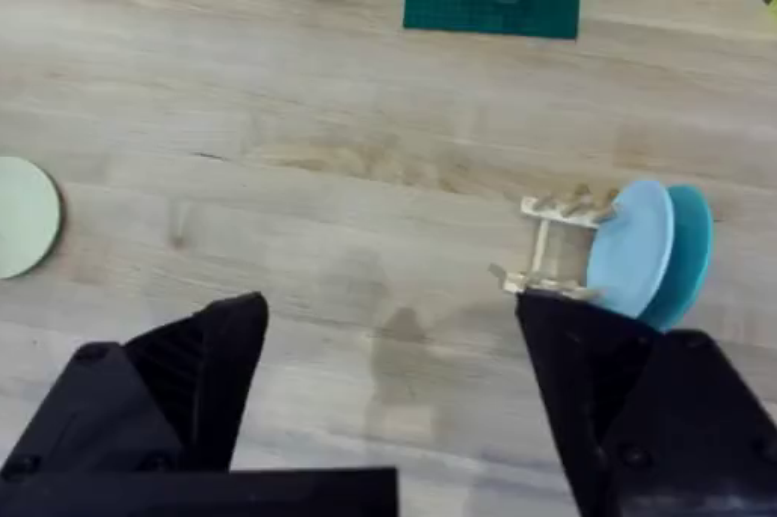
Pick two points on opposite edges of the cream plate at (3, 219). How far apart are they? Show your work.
Physical size ≈ 11.6 cm
Edges: (0, 157), (0, 279)
Apparent size = 279 - 157 = 122 px
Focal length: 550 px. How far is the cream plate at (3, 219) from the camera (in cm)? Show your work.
Distance = focal length * physical size / apparent size = 550 * 11.6 / 122 = 52.3 cm
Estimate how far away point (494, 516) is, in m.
0.459
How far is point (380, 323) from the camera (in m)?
0.484
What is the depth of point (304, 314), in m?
0.489
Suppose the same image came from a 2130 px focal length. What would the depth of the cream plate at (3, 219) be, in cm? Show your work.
Distance = focal length * physical size / apparent size = 2130 * 11.6 / 122 = 202.5 cm
